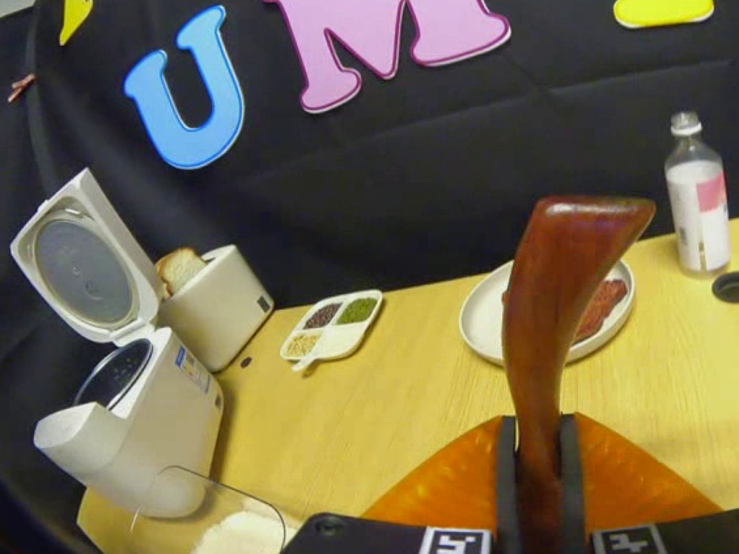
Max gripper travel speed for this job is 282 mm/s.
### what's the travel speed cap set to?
282 mm/s

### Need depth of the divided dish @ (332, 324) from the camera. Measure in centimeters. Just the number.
64.5

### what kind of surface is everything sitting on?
A light yellow wood-grain tabletop with a black cloth hung behind it.

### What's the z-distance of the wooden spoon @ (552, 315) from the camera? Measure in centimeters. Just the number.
8.8

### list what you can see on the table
An open rice cooker, a toaster with bread, a divided dish of grains or beans, a plate with meat, a clear container with something white in it, and a bottle with a pink and white label.

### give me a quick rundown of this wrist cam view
The gripper's orange fingers are closed on a dark reddish-brown wooden object that sticks up in front of the camera. Behind it is a table with kitchen items, including an open white rice cooker on the left and a plate of meat on the right. Colorful letter cutouts hang on a black cloth at the back.

